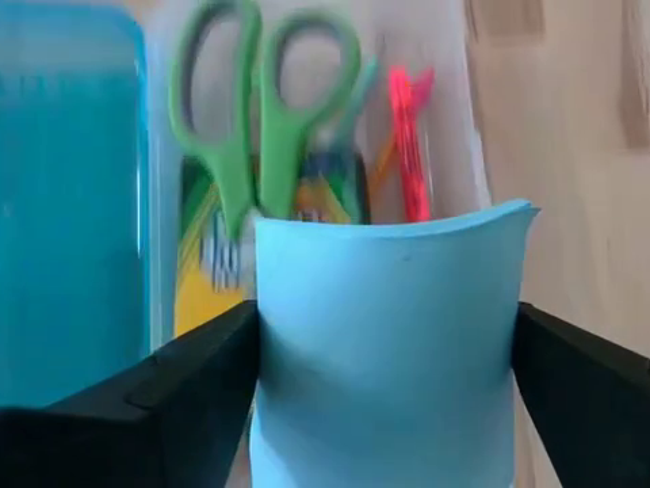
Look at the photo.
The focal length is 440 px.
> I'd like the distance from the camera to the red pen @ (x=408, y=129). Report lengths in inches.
about 8 inches
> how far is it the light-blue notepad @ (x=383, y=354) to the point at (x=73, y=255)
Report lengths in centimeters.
about 18 centimeters
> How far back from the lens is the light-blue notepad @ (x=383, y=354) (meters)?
about 0.08 meters
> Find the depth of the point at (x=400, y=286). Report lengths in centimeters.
about 8 centimeters
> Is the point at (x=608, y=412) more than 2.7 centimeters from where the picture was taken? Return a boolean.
true
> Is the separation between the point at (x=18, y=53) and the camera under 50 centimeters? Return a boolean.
true
